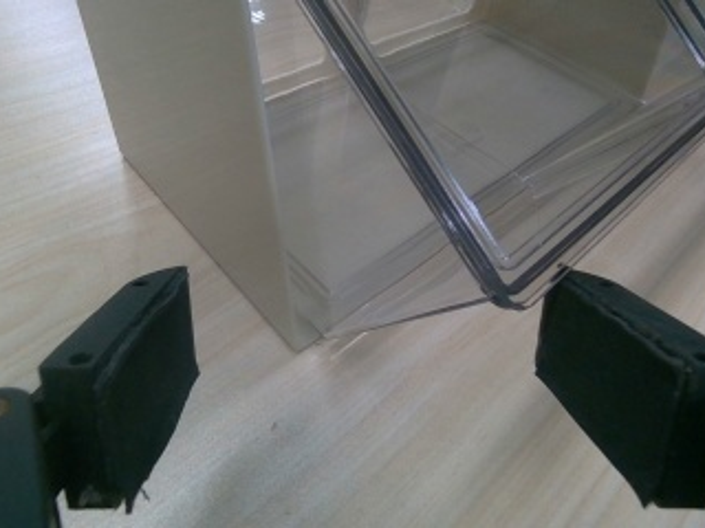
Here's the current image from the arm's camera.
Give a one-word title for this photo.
Container

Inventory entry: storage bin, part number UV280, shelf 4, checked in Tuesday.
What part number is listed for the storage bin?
The part number listed is UV280.

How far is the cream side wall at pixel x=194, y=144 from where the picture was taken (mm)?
140

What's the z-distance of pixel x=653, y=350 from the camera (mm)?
71

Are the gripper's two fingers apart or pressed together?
The two fingers are apart.

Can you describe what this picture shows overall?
A box with clear and cream-coloured parts sits on a pale wood-grain surface. Two dark gripper fingers reach in from the lower left and right.

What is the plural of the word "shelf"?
The plural of "shelf" is "shelves".

